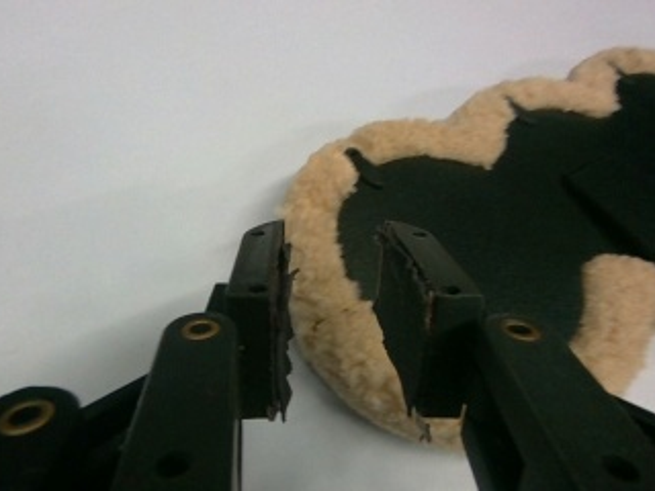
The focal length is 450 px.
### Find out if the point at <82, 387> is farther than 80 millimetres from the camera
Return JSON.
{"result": true}

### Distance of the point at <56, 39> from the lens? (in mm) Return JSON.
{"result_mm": 223}

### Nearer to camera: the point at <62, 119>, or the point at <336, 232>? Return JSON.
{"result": "point at <336, 232>"}

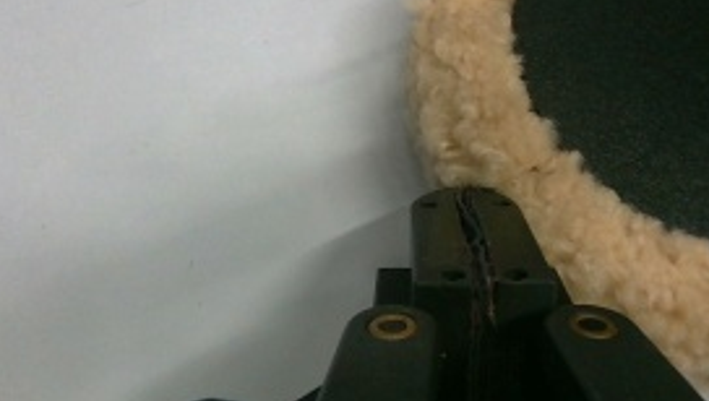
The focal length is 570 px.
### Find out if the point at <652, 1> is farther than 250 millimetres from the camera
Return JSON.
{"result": false}

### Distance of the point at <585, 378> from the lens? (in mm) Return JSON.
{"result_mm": 59}

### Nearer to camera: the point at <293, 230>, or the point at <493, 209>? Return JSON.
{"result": "point at <493, 209>"}

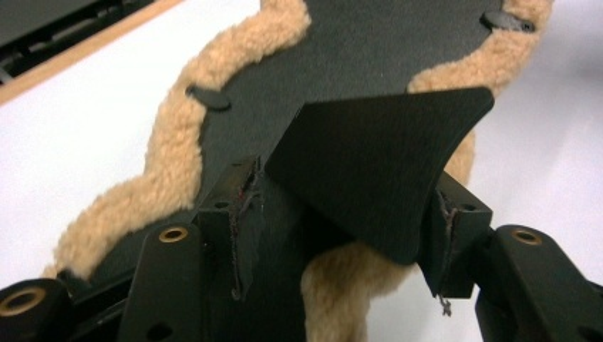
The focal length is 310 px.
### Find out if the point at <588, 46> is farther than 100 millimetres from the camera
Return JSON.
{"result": true}

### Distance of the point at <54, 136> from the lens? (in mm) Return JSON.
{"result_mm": 257}

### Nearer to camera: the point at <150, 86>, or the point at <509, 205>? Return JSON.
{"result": "point at <509, 205>"}

